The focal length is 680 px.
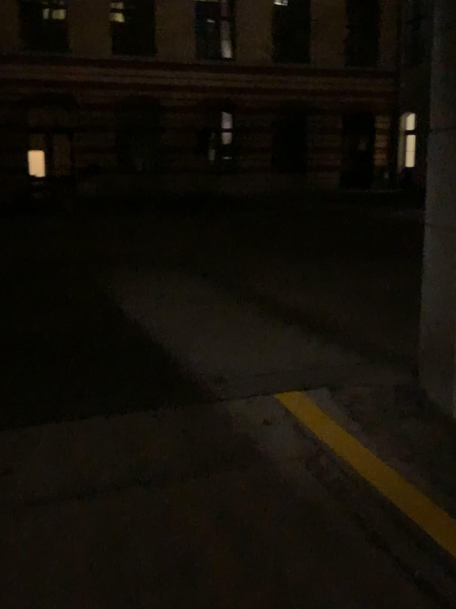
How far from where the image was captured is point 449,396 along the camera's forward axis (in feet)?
11.8

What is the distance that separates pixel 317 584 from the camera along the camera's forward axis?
7.49 ft

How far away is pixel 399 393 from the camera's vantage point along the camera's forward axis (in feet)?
12.5

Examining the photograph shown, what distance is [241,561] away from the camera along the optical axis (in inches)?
93.9

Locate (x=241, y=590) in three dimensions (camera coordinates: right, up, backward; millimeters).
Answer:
(42, -926, -2240)

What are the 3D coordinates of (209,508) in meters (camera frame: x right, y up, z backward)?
(-0.07, -0.80, -2.71)

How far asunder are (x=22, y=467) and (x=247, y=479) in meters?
1.00

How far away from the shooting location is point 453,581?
2299 millimetres

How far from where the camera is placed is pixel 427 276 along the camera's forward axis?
370 centimetres

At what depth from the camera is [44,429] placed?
3418 millimetres

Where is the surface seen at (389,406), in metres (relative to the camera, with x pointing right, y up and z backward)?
(0.87, -0.55, -3.67)

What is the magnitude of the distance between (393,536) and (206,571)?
2.34ft

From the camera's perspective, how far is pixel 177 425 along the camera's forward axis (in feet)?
11.4

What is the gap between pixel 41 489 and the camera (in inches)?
112
